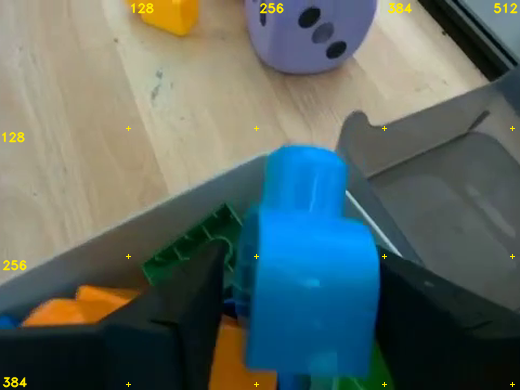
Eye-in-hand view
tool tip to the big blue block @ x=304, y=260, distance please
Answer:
~0.027 m.
